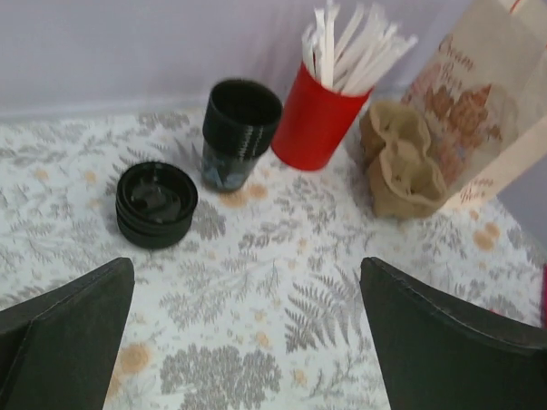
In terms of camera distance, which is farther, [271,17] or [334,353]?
[271,17]

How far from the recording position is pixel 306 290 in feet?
1.658

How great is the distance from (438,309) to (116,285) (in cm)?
9.7

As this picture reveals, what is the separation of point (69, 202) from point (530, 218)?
80.3 cm

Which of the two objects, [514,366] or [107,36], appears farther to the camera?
[107,36]

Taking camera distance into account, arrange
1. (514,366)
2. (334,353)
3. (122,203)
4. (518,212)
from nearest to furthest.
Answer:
(514,366), (122,203), (334,353), (518,212)

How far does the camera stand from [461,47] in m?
0.604

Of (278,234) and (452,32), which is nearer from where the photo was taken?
(278,234)

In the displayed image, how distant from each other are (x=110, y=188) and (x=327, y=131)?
0.310 metres

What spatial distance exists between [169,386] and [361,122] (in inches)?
19.49

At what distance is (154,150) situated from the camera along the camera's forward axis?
562 mm

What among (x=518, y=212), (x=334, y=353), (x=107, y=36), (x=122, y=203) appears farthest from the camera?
(x=518, y=212)

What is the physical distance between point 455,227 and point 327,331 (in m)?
0.324

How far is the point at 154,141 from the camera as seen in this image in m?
0.572

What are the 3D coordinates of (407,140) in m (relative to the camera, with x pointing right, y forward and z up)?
(0.227, 0.675, 0.110)

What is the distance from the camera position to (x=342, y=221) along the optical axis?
0.593 meters

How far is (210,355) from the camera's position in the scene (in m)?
0.421

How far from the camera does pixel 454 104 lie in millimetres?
629

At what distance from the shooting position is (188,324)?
1.418 ft

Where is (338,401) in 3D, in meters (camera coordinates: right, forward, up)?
(0.073, 0.436, -0.221)

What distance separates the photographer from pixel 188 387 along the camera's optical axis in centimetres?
39.4

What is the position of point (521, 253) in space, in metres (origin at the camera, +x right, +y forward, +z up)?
(0.420, 0.677, -0.083)

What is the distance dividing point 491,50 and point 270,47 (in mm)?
324
